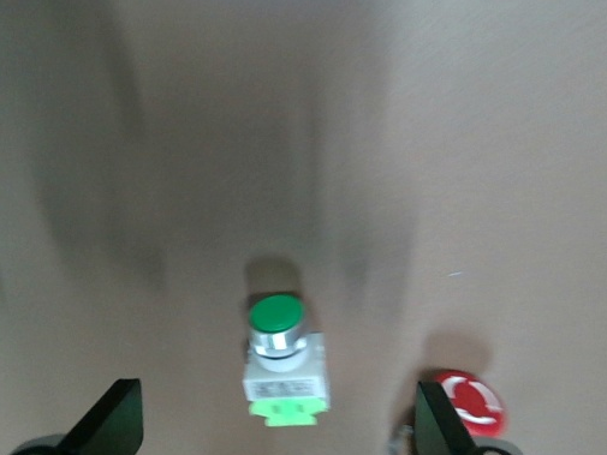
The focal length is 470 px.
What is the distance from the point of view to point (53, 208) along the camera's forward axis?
207 millimetres

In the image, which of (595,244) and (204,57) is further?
(595,244)

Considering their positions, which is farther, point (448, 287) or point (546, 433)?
point (546, 433)

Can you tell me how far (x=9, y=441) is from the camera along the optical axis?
0.955 ft

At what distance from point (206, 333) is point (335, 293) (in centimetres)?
7.2

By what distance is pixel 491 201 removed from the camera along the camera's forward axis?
193 mm

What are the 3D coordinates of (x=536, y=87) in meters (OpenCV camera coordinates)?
(0.086, -0.052, 0.167)

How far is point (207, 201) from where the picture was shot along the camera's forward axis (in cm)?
20.2

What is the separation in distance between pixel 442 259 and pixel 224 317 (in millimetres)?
111

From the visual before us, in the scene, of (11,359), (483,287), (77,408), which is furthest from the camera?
(77,408)

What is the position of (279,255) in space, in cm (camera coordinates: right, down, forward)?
(-1.1, 1.3, 21.5)

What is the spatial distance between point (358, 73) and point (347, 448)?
0.684 ft

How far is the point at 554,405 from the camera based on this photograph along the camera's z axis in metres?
0.25

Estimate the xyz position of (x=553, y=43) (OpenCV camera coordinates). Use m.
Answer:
(0.088, -0.065, 0.159)

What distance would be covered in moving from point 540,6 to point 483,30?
0.76 inches

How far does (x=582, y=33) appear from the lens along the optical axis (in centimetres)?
15.7

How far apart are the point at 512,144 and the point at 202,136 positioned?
122mm

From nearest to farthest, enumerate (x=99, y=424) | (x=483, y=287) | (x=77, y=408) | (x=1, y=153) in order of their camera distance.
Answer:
(x=99, y=424) < (x=1, y=153) < (x=483, y=287) < (x=77, y=408)

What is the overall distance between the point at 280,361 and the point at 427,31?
0.14m

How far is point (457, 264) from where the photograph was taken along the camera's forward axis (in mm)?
211

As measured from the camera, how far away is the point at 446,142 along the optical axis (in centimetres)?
18.1

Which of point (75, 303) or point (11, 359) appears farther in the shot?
point (11, 359)

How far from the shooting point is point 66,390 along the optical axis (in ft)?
0.88
